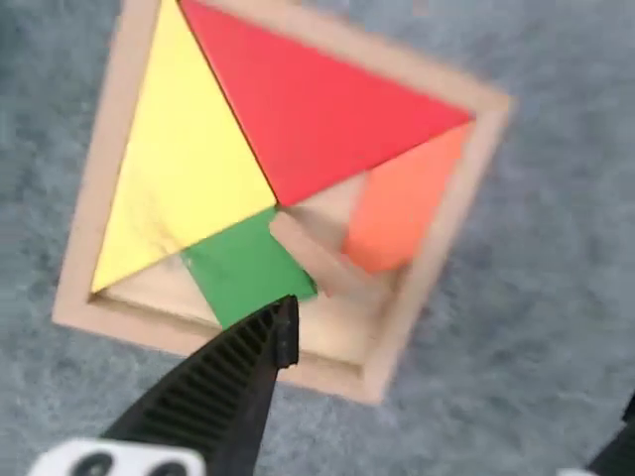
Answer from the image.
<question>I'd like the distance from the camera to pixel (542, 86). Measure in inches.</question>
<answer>6.2 in</answer>
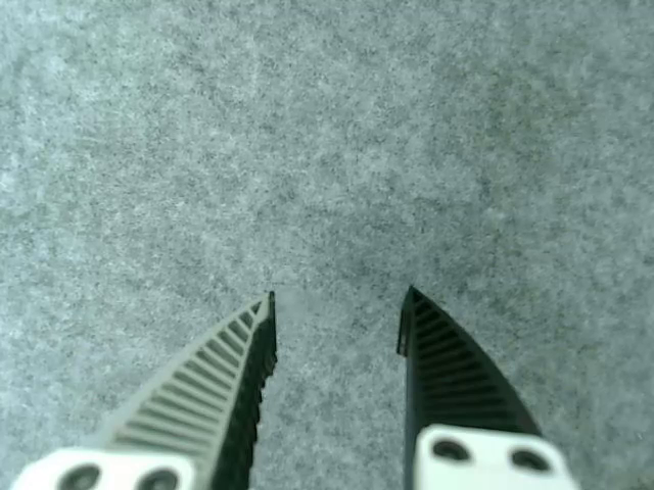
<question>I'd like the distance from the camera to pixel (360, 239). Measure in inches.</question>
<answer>7.1 in</answer>
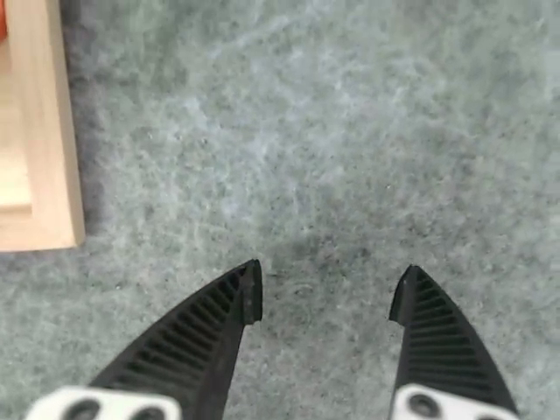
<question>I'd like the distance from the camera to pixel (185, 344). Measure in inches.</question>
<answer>3.5 in</answer>
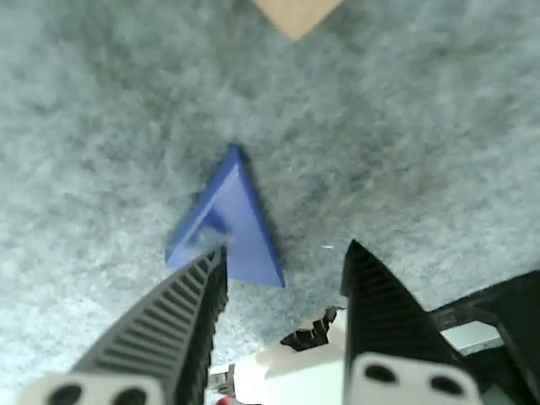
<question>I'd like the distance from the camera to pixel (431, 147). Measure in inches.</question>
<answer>4.4 in</answer>
